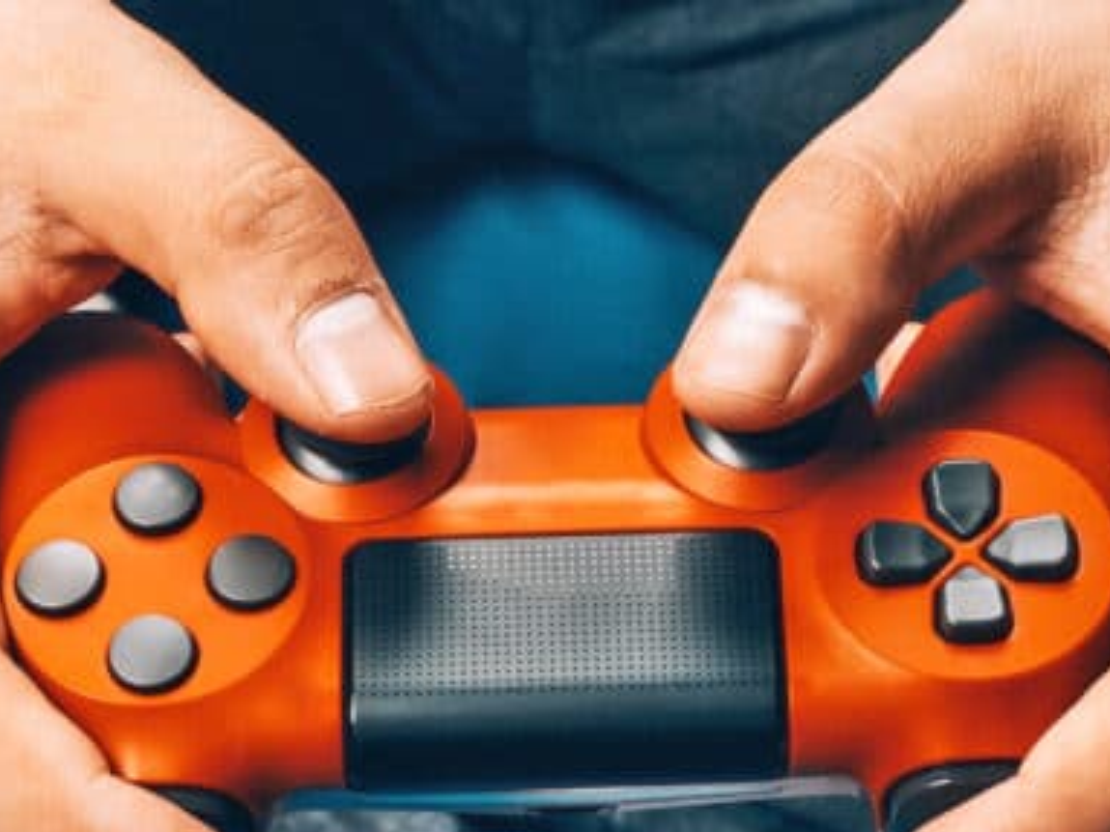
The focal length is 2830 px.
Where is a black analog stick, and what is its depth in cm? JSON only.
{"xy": [349, 453], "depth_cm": 39.9}
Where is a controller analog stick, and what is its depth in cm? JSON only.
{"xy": [766, 442], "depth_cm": 39.8}
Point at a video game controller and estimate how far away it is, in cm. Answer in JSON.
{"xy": [563, 581], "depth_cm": 39.4}
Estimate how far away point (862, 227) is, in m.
0.386
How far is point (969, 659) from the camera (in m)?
0.386
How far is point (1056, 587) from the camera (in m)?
0.390
